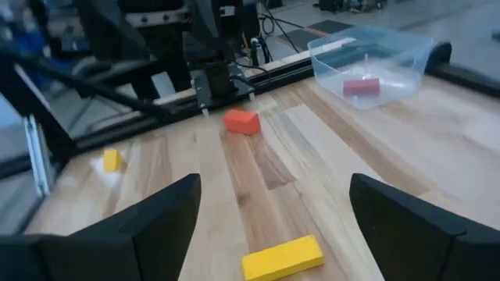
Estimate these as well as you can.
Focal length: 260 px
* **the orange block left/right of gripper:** left
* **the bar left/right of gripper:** right
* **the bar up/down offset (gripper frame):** 129 millimetres down
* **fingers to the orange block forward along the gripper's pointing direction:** 328 millimetres
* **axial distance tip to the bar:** 88 millimetres
